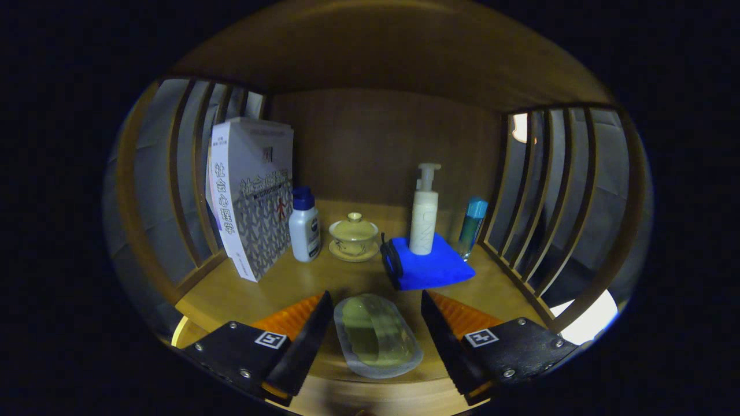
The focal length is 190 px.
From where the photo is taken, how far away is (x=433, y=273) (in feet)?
0.889

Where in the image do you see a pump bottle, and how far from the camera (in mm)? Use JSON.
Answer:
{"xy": [424, 214], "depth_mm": 312}

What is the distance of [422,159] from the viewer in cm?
35.7

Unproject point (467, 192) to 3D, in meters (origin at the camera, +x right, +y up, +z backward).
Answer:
(0.205, 0.060, -0.381)

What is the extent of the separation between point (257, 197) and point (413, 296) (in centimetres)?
27.2

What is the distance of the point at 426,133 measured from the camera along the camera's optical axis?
0.336 m

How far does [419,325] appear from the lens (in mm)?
192

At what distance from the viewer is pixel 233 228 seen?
0.618 ft

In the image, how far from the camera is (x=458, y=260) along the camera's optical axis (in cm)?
30.6

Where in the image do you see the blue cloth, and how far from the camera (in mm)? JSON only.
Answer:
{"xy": [430, 266], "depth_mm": 291}

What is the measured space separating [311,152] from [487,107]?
0.396 m

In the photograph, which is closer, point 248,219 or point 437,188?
point 248,219

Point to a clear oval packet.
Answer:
[377,335]

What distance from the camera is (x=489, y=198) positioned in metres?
0.383

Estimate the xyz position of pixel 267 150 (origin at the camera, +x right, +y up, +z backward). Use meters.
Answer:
(-0.158, 0.110, -0.231)

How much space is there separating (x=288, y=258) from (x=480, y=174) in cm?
43.3

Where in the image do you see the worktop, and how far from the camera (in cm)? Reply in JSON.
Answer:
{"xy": [277, 289], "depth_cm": 22.6}

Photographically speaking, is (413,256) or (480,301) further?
(413,256)

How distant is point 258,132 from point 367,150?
0.211 metres

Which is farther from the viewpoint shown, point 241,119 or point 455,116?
point 455,116

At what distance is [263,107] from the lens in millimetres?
291
